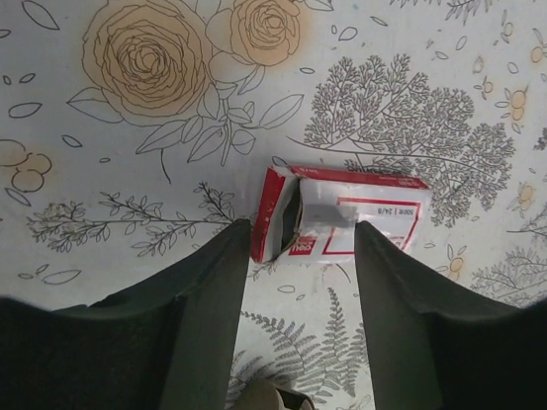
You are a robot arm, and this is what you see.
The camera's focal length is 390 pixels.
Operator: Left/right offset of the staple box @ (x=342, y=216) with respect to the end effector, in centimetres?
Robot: right 1.7 cm
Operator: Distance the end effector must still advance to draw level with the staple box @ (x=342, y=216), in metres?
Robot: 0.006 m
